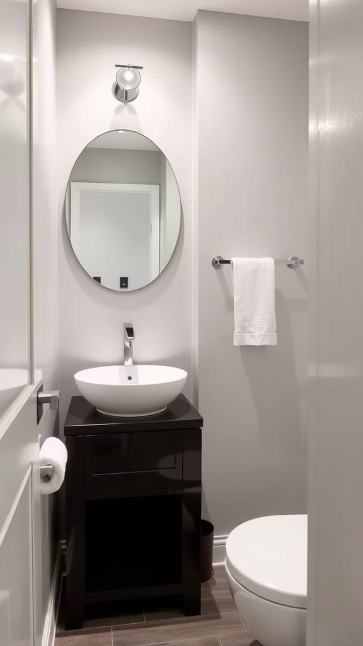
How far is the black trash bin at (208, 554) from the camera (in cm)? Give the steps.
Edge pixels: (207, 520), (207, 581)
Actual size ≈ 26.7 cm
Apparent size = 581 - 520 = 61 px
Focal length ≈ 520 px
Depth = focal length · actual size / apparent size = 520 · 26.7 / 61 = 227.6 cm
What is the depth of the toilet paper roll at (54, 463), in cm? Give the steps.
Edge pixels: (53, 437), (53, 493)
Actual size ≈ 14.7 cm
Apparent size = 493 - 437 = 56 px
Depth = focal length · actual size / apparent size = 520 · 14.7 / 56 = 136.5 cm
